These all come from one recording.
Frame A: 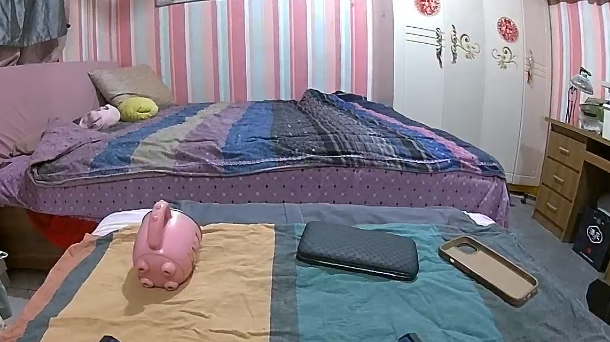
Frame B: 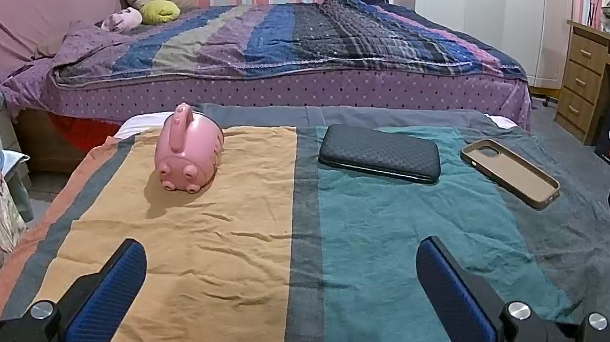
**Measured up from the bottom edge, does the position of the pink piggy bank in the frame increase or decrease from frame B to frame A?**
decrease

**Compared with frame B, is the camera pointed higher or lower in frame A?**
higher

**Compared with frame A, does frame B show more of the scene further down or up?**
down

